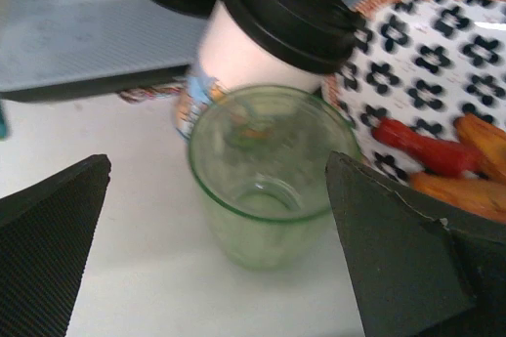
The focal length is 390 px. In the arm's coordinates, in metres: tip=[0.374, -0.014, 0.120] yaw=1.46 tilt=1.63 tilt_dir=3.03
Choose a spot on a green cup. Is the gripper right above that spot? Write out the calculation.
Green cup: at (261, 145)
Spot straight below the gripper: (206, 199)
Error right in the picture ≈ 0.031 m
Error up in the picture ≈ 0.064 m
Picture right, in the arm's axes = (cos(yaw), sin(yaw)) = (cos(1.46), sin(1.46)) = (0.111, 0.994)
Picture up, in the arm's axes = (-sin(yaw), cos(yaw)) = (-0.994, 0.111)
Move = error right * picture right + error up * picture up = 0.031 * (0.111, 0.994) + 0.064 * (-0.994, 0.111) = (-0.060, 0.038) m
Target = tip + move = (0.374, -0.014) + (-0.060, 0.038) = (0.314, 0.024) m
Distance to move = sqrt((-0.060)^2 + 0.038^2) = 0.071 m
Lined up (within 0.02 m)? 0.071 >= 0.02, so no
